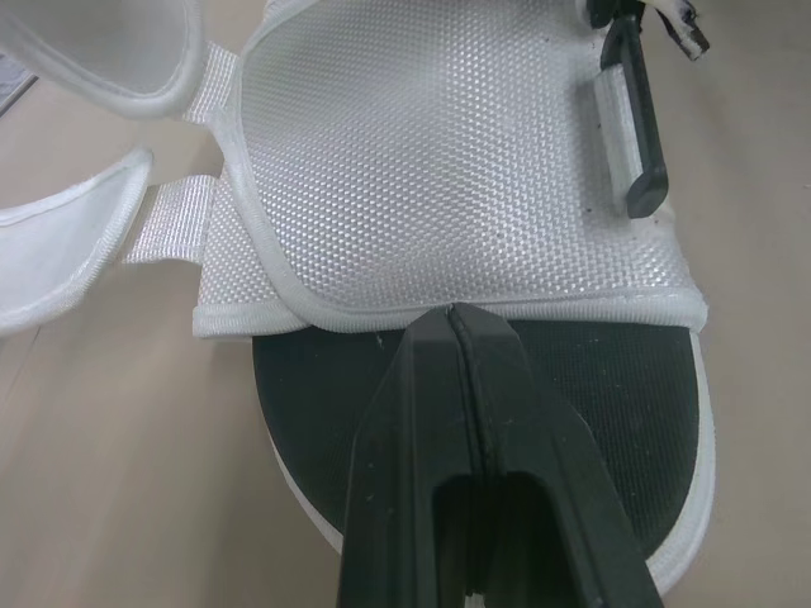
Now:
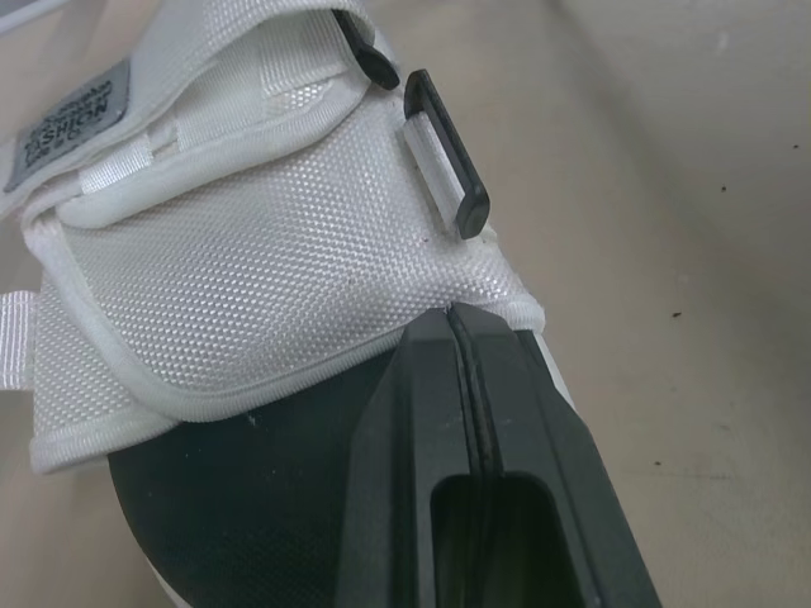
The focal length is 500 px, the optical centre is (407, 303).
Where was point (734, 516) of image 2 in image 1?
out of view
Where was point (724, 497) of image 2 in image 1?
out of view
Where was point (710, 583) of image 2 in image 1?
out of view
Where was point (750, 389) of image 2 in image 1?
out of view
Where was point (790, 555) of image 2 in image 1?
out of view
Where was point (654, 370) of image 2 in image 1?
out of view
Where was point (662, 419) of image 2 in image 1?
out of view
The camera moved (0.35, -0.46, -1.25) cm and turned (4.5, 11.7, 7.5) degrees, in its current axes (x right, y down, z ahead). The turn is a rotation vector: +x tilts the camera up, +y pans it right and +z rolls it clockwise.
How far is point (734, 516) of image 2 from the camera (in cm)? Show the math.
Match in image 1: out of view, so can't triangulate
Estimated depth ≈ 11.1 cm
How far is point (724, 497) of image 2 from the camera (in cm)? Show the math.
Match in image 1: out of view, so can't triangulate
Estimated depth ≈ 11.4 cm
